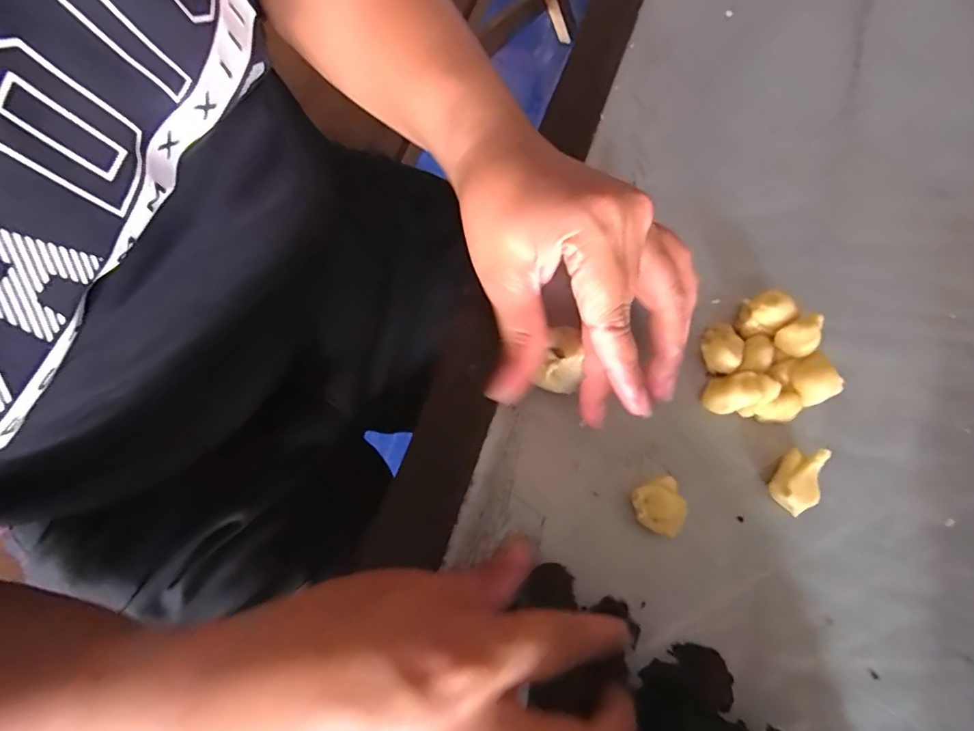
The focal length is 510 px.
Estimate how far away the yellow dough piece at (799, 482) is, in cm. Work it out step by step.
Edges: (796, 447), (796, 516)
Physical size ≈ 3.5 cm
Apparent size = 516 - 447 = 69 px
Distance = focal length · physical size / apparent size = 510 · 3.5 / 69 = 25.9 cm
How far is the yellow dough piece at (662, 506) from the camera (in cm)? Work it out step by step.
Edges: (667, 474), (667, 538)
Physical size ≈ 3.2 cm
Apparent size = 538 - 474 = 64 px
Distance = focal length · physical size / apparent size = 510 · 3.2 / 64 = 25.5 cm
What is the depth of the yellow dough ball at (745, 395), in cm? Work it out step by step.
Edges: (700, 400), (781, 384)
Physical size ≈ 4.4 cm
Apparent size = √((781 - 700)² + (400 - 384)²) = 83 px
Distance = focal length · physical size / apparent size = 510 · 4.4 / 83 = 27.0 cm
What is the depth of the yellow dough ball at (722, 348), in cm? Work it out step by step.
Edges: (722, 322), (722, 374)
Physical size ≈ 2.9 cm
Apparent size = 374 - 322 = 52 px
Distance = focal length · physical size / apparent size = 510 · 2.9 / 52 = 28.4 cm
